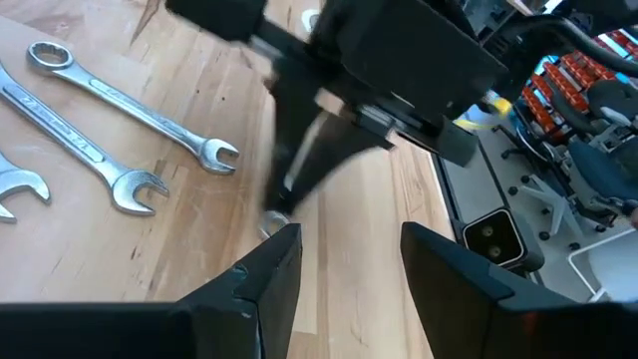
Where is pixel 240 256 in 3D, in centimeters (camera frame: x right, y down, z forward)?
(-4.4, 4.1, 17.7)

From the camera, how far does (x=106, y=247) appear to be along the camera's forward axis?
0.481ft

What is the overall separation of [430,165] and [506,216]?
105mm

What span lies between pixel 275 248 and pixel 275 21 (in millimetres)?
330

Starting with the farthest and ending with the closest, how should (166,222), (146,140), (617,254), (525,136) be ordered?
(525,136) → (617,254) → (146,140) → (166,222)

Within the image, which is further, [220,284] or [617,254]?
[617,254]

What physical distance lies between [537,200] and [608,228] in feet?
1.65

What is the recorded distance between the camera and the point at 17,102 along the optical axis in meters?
0.16

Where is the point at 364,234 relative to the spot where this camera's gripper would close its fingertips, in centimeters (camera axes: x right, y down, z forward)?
(2.1, 1.9, 12.4)

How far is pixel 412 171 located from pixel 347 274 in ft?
0.48

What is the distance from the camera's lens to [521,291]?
0.200 ft

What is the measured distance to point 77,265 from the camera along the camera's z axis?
13.7 centimetres

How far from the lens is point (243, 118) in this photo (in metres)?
0.24

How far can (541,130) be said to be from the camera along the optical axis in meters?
2.98

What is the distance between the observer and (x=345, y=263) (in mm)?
210

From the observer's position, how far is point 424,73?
0.12 metres

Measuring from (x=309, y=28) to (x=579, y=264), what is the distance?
8.665ft

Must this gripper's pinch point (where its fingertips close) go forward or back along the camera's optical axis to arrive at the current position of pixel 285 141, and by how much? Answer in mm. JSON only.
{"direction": "forward", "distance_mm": 76}

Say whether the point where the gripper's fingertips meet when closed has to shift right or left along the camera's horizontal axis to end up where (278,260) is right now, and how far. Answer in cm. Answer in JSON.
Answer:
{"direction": "left", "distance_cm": 2.0}

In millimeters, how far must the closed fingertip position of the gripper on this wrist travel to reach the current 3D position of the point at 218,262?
90

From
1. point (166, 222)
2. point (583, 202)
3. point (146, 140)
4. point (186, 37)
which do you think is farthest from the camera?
point (583, 202)

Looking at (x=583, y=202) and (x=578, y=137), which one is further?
(x=578, y=137)

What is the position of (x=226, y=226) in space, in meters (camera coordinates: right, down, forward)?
(-0.054, 0.025, 0.183)

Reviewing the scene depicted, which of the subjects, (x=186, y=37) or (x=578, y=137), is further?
(x=578, y=137)

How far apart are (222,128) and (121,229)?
97mm

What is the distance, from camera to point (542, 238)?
2.15 meters

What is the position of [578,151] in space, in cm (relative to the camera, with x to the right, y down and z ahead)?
(171.8, -21.1, 213.7)
